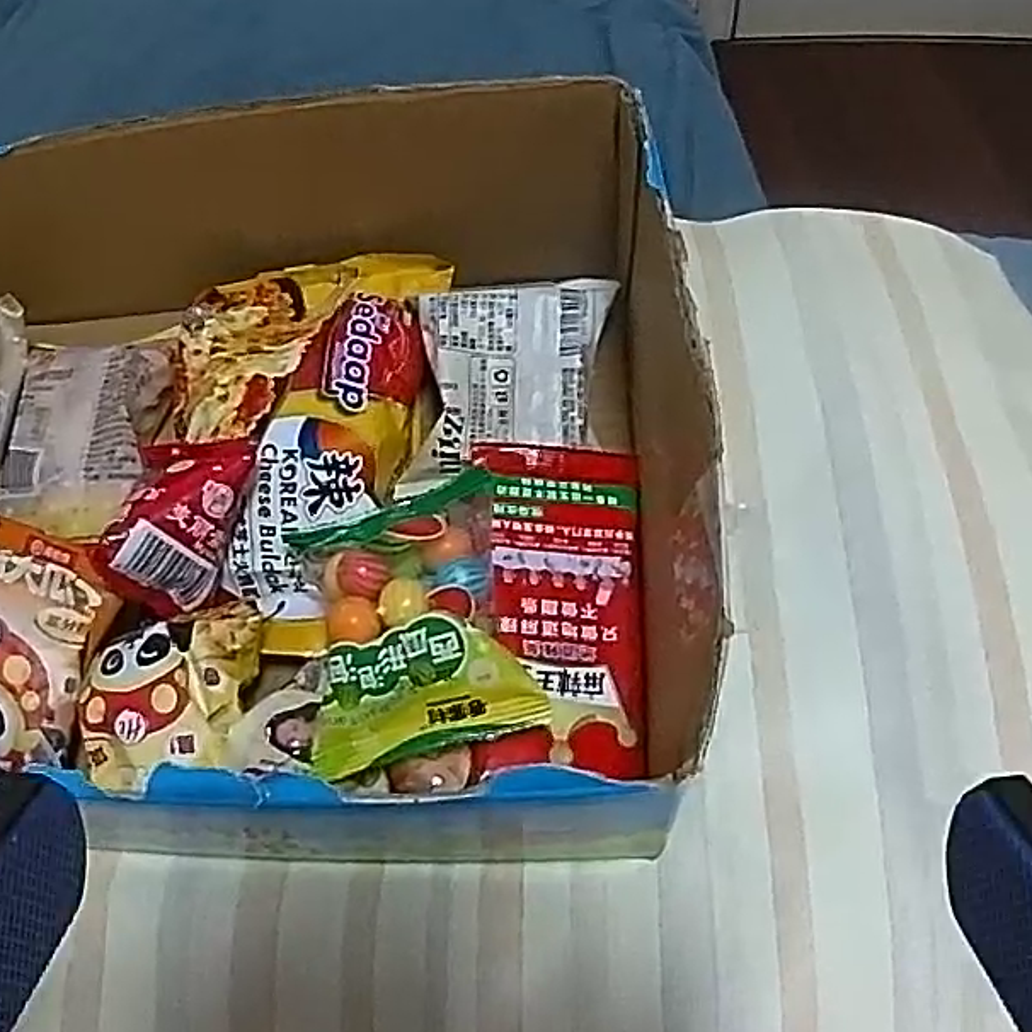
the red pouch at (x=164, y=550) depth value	13.8 in
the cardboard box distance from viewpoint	15.9 in
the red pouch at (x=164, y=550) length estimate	2.4 in
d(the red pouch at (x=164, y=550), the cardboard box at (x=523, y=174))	7.8 in
